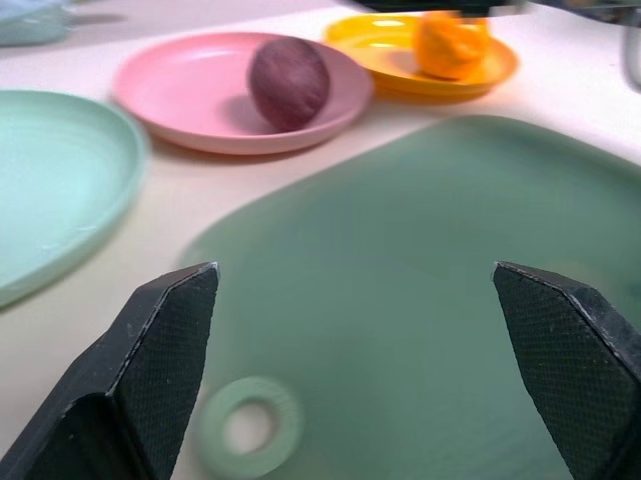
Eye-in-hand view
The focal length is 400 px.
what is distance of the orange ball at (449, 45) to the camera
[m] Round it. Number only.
0.35
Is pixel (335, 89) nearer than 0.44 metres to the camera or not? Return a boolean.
true
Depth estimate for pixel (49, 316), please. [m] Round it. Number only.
0.17
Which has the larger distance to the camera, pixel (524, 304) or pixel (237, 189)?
pixel (237, 189)
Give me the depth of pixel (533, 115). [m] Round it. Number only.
0.34
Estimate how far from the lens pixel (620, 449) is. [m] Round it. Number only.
0.06
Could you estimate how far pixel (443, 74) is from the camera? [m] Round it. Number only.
0.37
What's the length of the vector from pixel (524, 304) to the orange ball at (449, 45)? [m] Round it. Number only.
0.34
